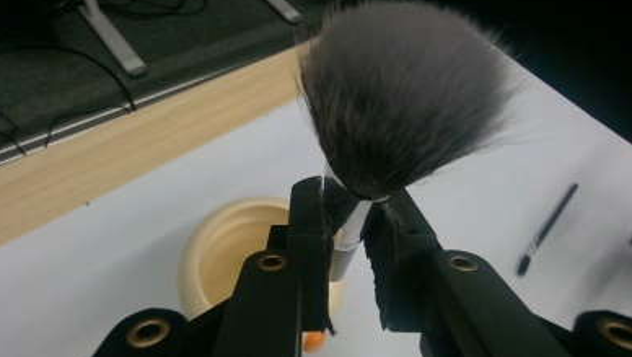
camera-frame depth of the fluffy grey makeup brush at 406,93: 66 mm
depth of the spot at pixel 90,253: 291 mm
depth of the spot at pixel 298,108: 421 mm
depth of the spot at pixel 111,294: 277 mm
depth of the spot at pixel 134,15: 1435 mm
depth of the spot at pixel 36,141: 1082 mm
